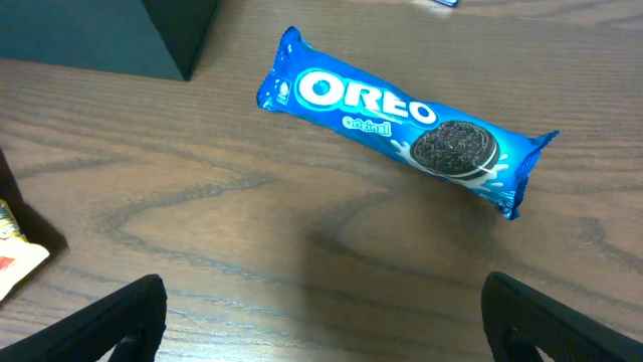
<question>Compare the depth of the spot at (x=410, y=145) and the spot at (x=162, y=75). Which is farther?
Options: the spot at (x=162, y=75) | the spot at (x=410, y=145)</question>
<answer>the spot at (x=162, y=75)</answer>
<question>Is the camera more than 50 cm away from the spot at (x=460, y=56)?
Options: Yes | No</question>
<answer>No</answer>
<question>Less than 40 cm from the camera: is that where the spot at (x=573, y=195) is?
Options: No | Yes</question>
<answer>Yes</answer>
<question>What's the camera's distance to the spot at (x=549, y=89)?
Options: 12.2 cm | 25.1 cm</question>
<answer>25.1 cm</answer>
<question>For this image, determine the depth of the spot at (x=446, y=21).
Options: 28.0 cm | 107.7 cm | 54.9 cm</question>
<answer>28.0 cm</answer>
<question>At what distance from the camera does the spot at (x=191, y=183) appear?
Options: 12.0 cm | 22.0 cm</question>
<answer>22.0 cm</answer>
